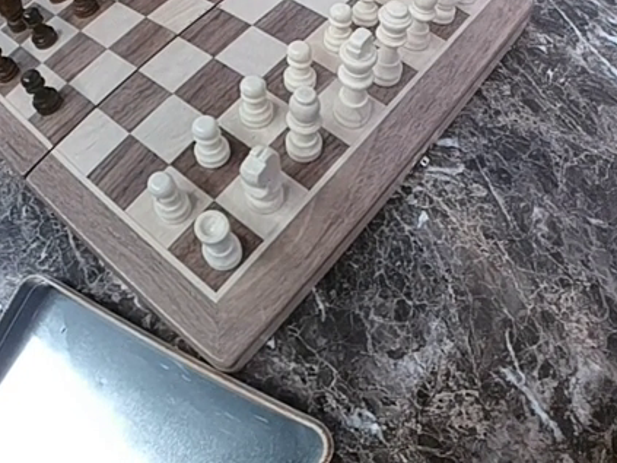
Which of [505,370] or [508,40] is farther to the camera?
[508,40]

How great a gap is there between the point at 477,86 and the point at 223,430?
0.217 meters

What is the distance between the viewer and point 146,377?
0.212 metres

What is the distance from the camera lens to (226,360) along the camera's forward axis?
196 mm

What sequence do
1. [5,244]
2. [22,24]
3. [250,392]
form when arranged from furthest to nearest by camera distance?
1. [22,24]
2. [5,244]
3. [250,392]

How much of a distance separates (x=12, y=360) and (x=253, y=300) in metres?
0.130

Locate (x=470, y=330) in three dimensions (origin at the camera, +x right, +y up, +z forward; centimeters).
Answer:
(7.7, -4.6, 22.5)

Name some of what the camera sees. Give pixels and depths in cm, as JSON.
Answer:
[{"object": "board", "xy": [391, 154], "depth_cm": 23.2}]

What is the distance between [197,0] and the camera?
0.888 feet

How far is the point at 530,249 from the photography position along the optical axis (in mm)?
241

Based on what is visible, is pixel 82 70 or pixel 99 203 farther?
pixel 82 70

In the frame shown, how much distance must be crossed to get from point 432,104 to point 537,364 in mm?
137

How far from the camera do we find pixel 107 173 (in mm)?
227

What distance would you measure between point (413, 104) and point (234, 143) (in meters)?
0.091

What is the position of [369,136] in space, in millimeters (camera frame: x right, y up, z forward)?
(29, 45, 235)

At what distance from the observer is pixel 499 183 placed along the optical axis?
0.255 metres

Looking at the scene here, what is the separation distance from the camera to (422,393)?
215 millimetres

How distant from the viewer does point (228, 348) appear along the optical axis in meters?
0.197
